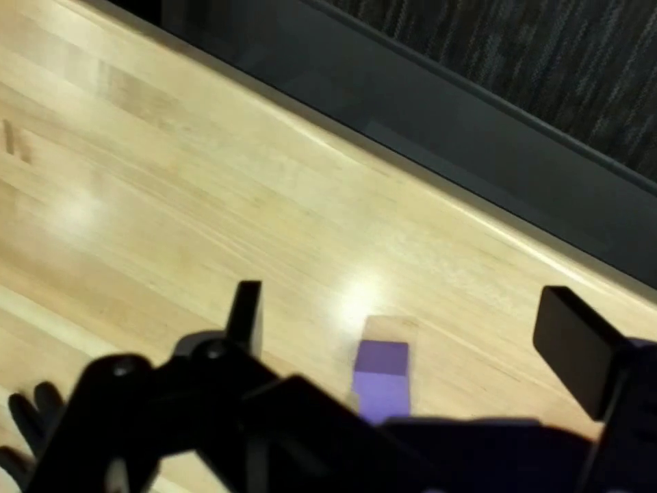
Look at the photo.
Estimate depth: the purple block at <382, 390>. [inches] around 13.8 inches
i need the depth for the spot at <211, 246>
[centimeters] around 37.9 centimeters
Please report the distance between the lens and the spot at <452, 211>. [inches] around 13.0 inches
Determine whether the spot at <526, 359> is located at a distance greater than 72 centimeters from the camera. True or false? false
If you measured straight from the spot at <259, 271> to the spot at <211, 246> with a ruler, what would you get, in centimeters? around 4.1 centimeters
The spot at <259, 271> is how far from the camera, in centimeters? around 37.8 centimeters
